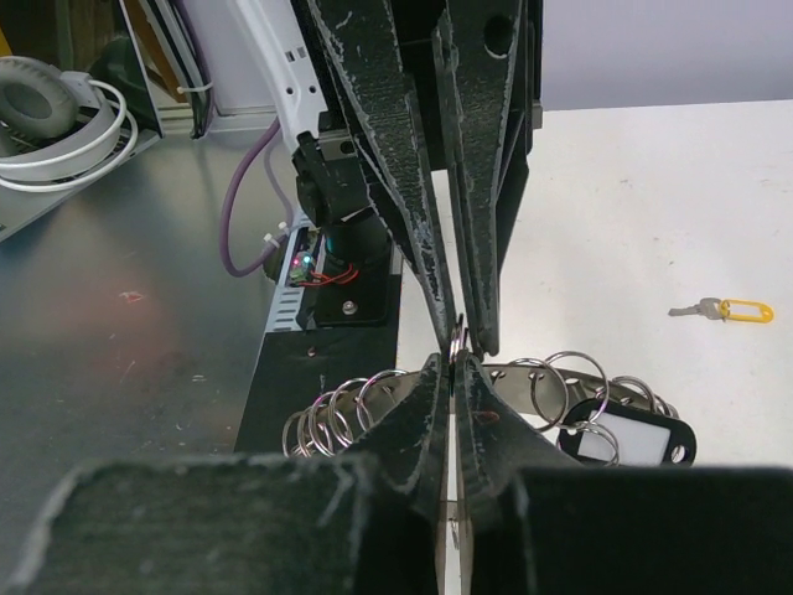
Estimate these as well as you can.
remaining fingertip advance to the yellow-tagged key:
219 millimeters.
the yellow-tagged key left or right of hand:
Right.
